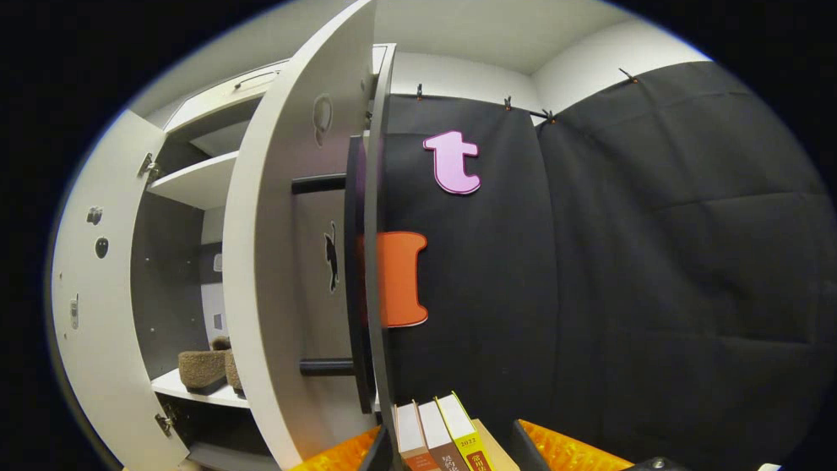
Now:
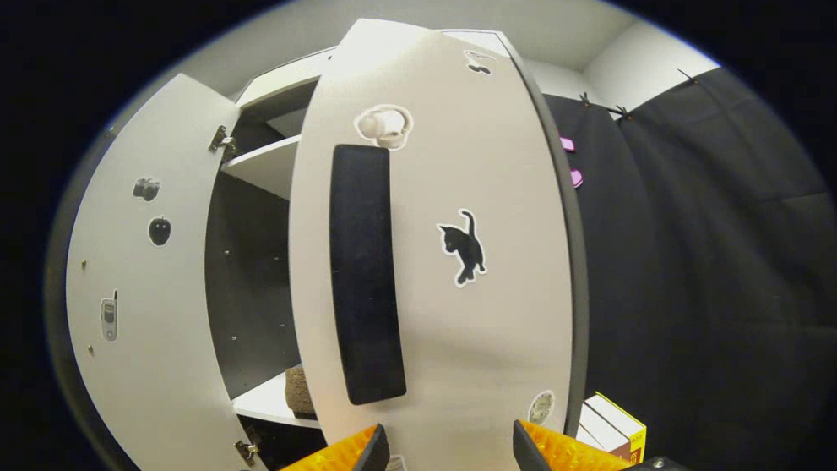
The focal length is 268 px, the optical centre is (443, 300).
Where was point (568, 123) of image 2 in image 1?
[479, 128]
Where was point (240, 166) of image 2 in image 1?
[163, 185]
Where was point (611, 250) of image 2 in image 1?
[500, 254]
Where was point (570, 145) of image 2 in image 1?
[474, 150]
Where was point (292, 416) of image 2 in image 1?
[186, 391]
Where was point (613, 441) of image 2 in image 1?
[439, 440]
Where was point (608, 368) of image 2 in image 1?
[496, 369]
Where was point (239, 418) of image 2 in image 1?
[157, 395]
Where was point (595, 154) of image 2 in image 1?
[500, 159]
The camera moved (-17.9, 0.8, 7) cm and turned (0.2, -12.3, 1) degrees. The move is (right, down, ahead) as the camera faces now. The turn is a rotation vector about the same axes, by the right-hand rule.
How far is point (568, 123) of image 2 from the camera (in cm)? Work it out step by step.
Same point in image 1: (479, 128)
Lens distortion: too large to triangulate
Estimated depth ≈ 74.3 cm
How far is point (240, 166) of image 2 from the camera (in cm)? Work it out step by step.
Same point in image 1: (163, 185)
Lens distortion: too large to triangulate
Estimated depth ≈ 31.2 cm
